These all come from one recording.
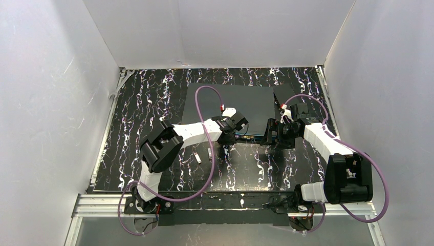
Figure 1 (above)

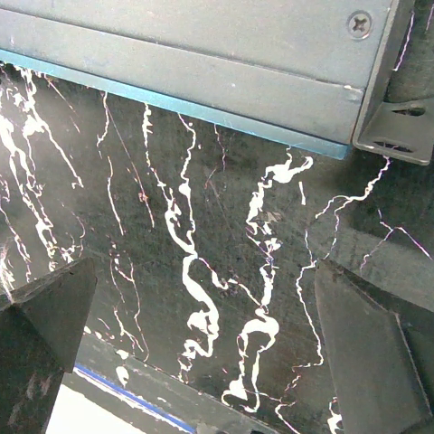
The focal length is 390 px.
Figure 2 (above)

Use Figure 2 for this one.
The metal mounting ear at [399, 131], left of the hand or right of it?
Right.
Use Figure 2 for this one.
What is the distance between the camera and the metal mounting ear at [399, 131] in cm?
~11.4 centimetres.
